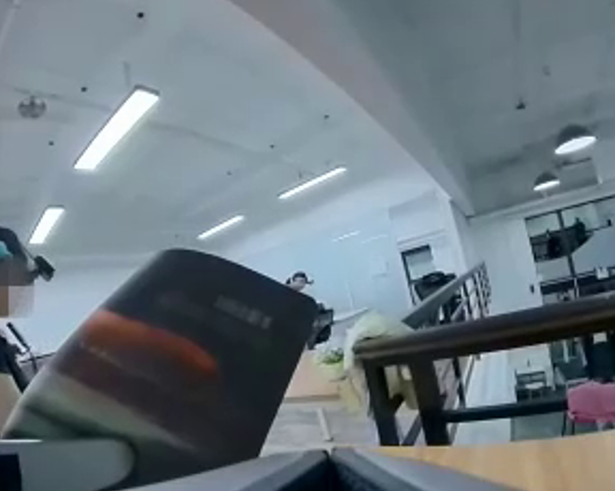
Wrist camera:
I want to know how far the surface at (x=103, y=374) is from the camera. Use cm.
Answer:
15.2 cm
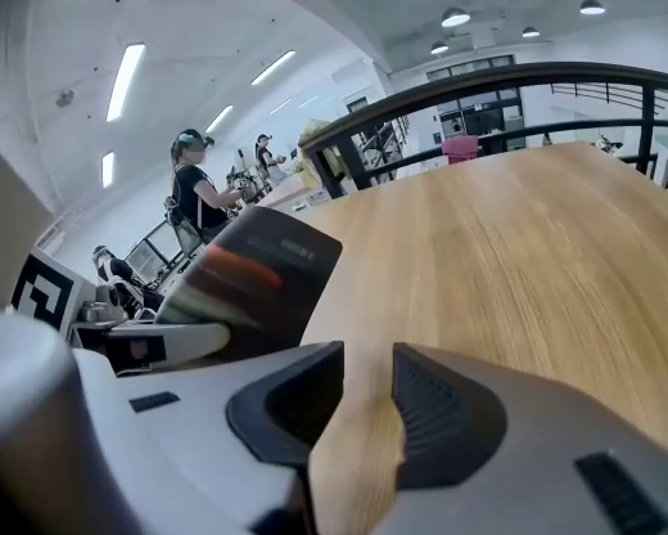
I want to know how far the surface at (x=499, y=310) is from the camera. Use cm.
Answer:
17.6 cm
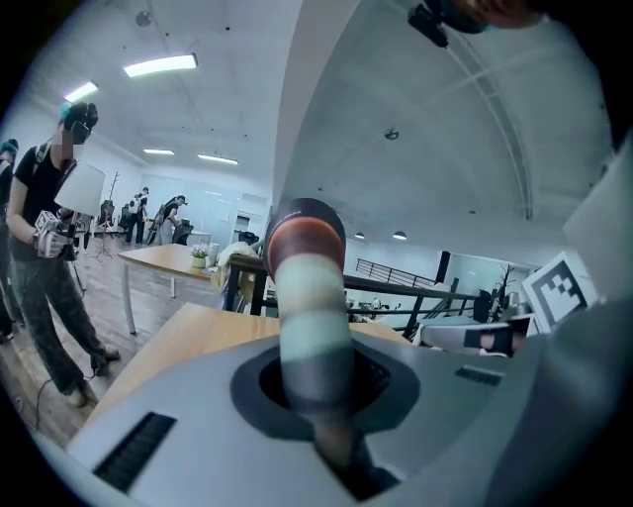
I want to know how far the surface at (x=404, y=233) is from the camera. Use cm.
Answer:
555.3 cm
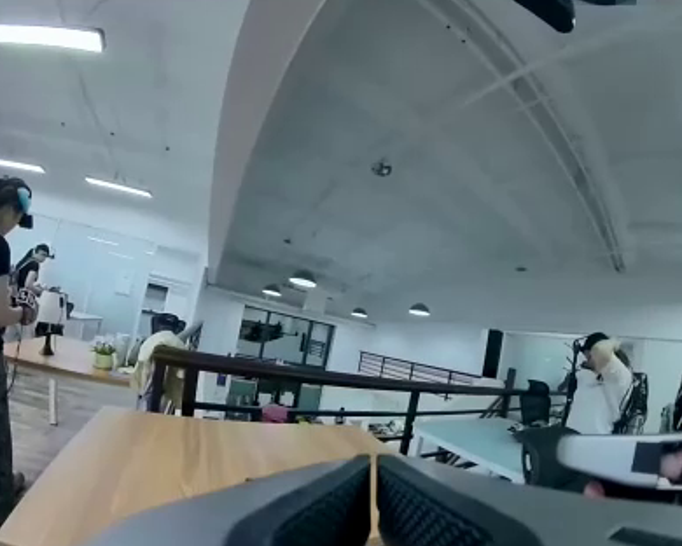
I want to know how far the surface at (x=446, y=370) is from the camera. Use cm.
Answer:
591.5 cm
